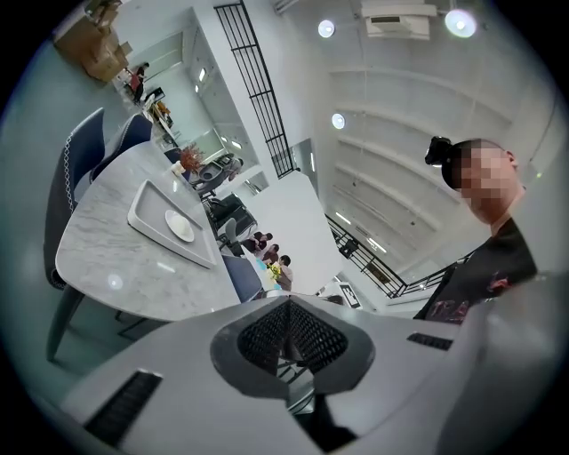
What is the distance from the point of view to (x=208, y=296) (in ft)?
1.26

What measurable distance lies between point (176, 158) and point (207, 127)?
5.37 metres

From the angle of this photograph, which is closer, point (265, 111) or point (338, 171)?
point (265, 111)

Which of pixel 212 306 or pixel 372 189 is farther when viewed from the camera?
pixel 372 189

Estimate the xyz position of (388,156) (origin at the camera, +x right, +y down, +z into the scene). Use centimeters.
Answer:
(344.1, -244.2, 357.7)

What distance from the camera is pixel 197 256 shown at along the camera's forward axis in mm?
433

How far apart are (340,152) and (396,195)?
294.3 centimetres

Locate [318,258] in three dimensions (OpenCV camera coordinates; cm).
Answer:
(75.5, 67.2, 301.4)

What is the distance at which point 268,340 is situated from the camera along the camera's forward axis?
7.7 cm

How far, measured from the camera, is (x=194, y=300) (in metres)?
0.31

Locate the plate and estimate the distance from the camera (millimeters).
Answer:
[179,227], 463 millimeters

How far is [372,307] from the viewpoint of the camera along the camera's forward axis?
3.51 m

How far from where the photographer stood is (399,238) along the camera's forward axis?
4.81 meters

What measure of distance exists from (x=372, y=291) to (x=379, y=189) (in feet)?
12.29

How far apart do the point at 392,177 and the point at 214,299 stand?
577.2 centimetres

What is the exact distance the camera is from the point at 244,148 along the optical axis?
427.3 centimetres

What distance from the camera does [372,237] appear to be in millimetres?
5896

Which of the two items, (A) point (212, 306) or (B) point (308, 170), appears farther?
(B) point (308, 170)
